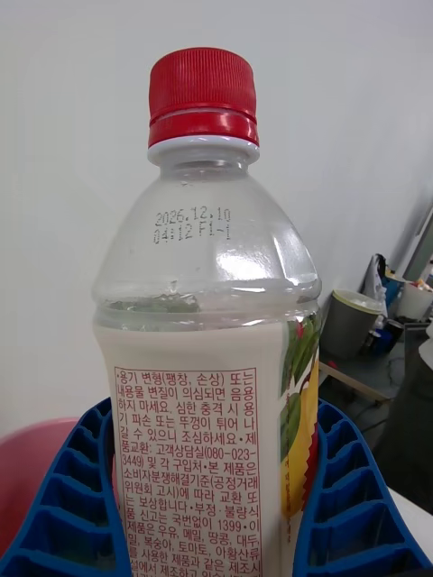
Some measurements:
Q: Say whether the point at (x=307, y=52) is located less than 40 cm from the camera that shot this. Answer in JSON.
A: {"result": false}
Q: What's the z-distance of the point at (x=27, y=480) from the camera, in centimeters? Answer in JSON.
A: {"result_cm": 29.9}
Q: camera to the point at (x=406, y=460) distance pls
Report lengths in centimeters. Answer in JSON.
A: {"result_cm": 87.7}
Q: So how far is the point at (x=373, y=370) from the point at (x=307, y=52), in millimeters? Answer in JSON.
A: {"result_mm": 1182}
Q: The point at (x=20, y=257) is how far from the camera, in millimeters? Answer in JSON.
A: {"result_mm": 308}
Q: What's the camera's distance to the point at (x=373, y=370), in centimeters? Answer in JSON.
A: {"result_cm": 138.5}
